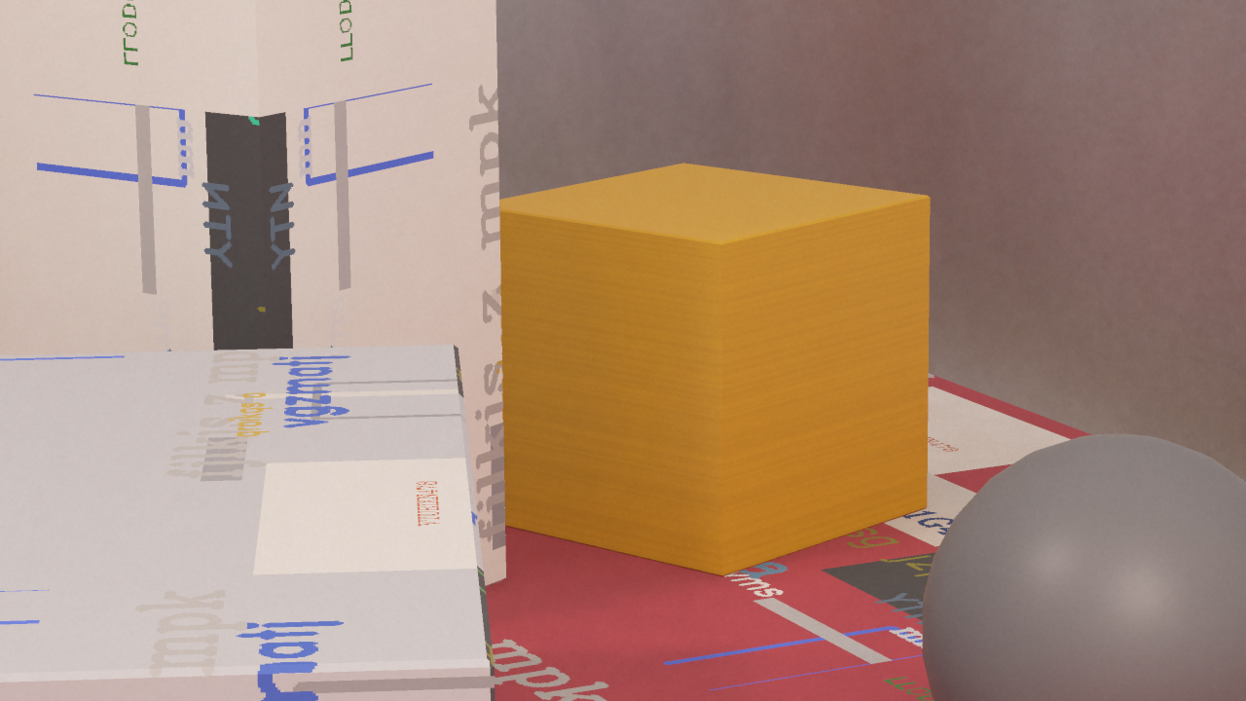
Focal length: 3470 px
Let me know the depth of the block at (714, 363). Give it in inches.
Estimated at 24.8 inches.
Measure the straight-line distance from the spot at (796, 535) to the block at (714, 363). Give it in inches.
Close to 1.7 inches.
the spot at (1228, 651) vs the spot at (193, 204), which is further away
It's the spot at (193, 204).
Find the distance between the spot at (444, 411) and the camera. Give it in inches.
Looks like 20.0 inches.
